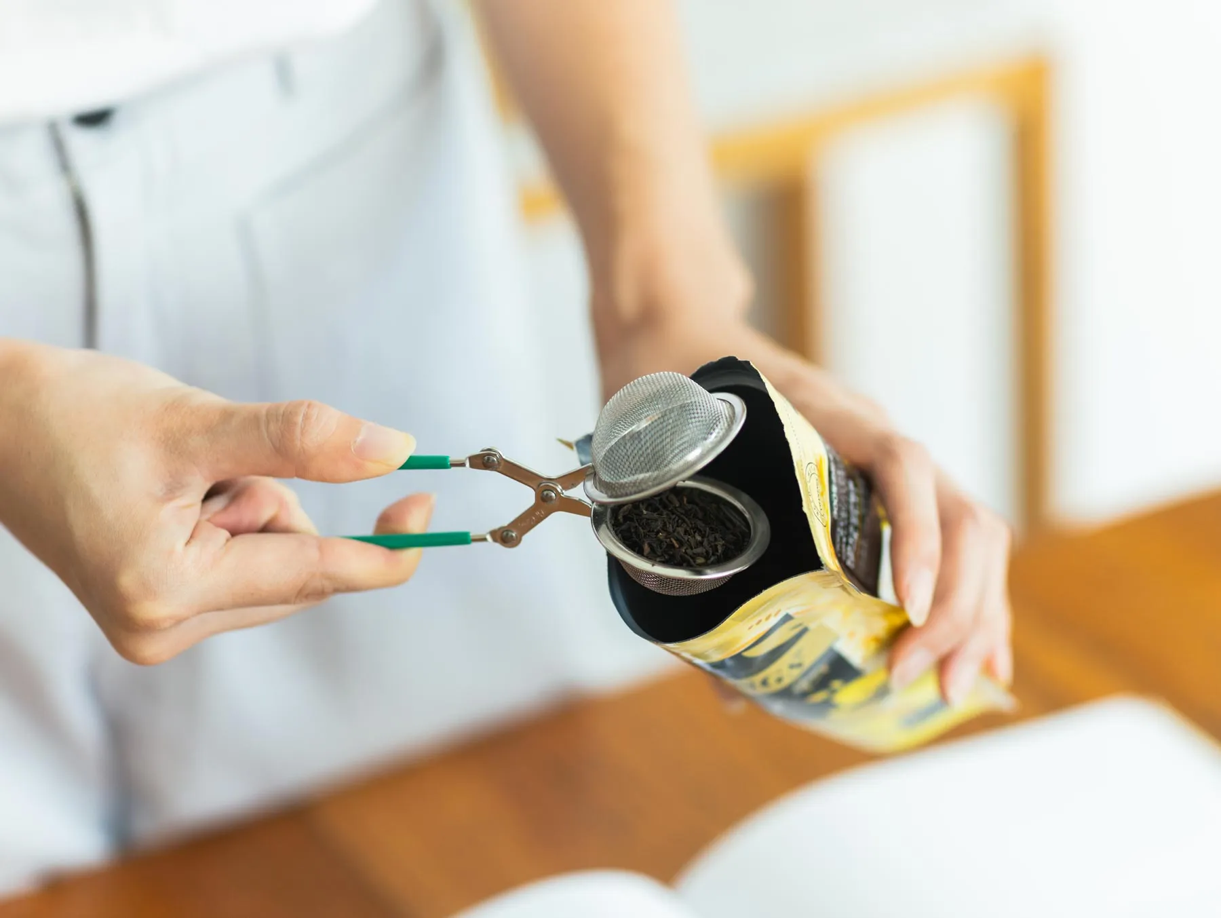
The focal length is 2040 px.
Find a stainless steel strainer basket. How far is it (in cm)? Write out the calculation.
Position in the image: (689, 575)
Endpoints: (608, 553), (770, 531)
Apparent span = sqrt((770 - 608)^2 + (553 - 531)^2) = 163 px
Real span ≈ 4.7 cm
Distance = focal length * real span / apparent span = 2040 * 4.7 / 163 = 58.8 cm
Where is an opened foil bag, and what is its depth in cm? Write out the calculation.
Position in the image: (802, 589)
Endpoints: (700, 369), (879, 750)
Apparent span = sqrt((879 - 700)^2 + (750 - 369)^2) = 421 px
Real span ≈ 12.5 cm
Distance = focal length * real span / apparent span = 2040 * 12.5 / 421 = 60.6 cm
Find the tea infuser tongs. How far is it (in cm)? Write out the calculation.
Position in the image: (613, 464)
Endpoints: (349, 537), (741, 424)
Apparent span = sqrt((741 - 349)^2 + (537 - 424)^2) = 408 px
Real span ≈ 11.5 cm
Distance = focal length * real span / apparent span = 2040 * 11.5 / 408 = 57.5 cm
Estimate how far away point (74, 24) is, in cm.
68.1
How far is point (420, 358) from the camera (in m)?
0.830
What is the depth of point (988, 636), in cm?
68.5
